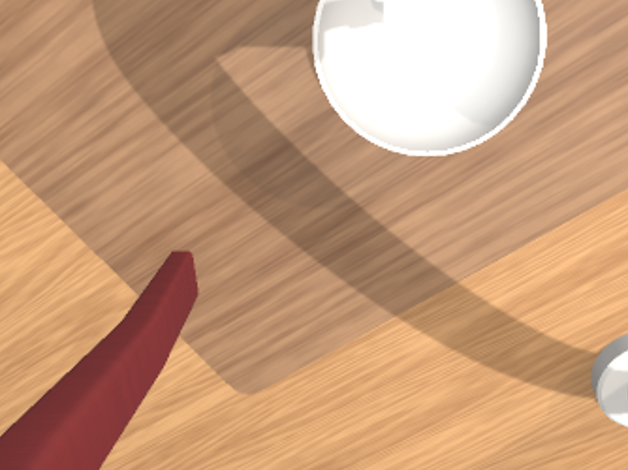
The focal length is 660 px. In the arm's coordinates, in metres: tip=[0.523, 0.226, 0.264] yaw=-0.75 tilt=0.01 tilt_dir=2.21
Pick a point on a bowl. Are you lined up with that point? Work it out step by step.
Bowl: pixel (429, 38)
Spot straight below the gripper: (410, 24)
Gap right in the picture ~ 0.012 m
Gap up in the picture ~ -0.008 m
Picture right, in the arm's axes = (cos(yaw), sin(yaw)) = (cos(-0.75), sin(-0.75)) = (0.732, -0.682)
Picture up, in the arm's axes = (-sin(yaw), cos(yaw)) = (0.682, 0.732)
Move = gap right * picture right + gap up * picture up = 0.012 * (0.732, -0.682) + (-0.008) * (0.682, 0.732) = (0.003, -0.014) m
Goal = tip + move = (0.523, 0.226) + (0.003, -0.014) = (0.526, 0.212) m
Distance to move = sqrt(0.003**2 + (-0.014)**2) = 0.014 m
Lined up (within 0.02 m)? 0.014 < 0.02, so yes
